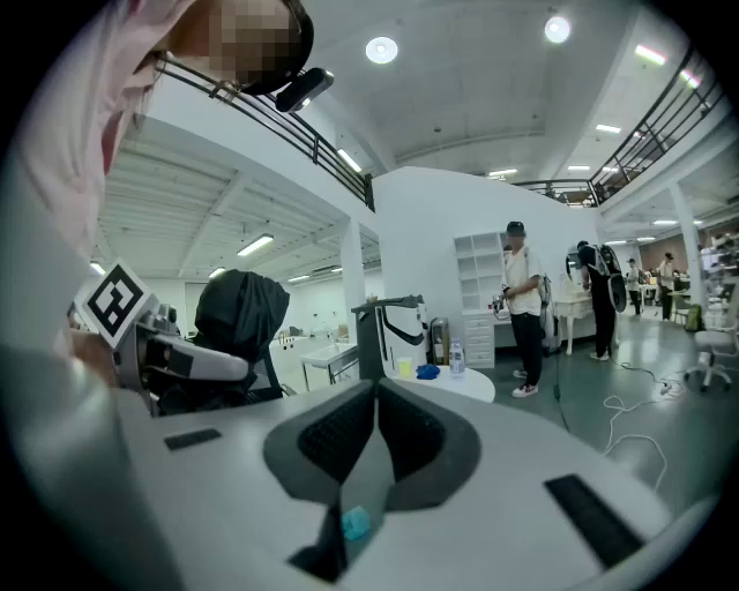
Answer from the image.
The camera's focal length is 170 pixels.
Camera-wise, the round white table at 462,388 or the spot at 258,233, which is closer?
The round white table at 462,388 is nearer.

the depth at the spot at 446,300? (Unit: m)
Depth: 2.738 m.

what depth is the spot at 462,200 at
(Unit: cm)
257.9 cm, roughly.

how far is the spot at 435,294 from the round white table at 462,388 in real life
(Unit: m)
Somewhere around 2.323 m.

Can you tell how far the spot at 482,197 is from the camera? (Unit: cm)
Depth: 243.9 cm.

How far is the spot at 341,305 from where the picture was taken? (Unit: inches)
225.6 in from the camera.

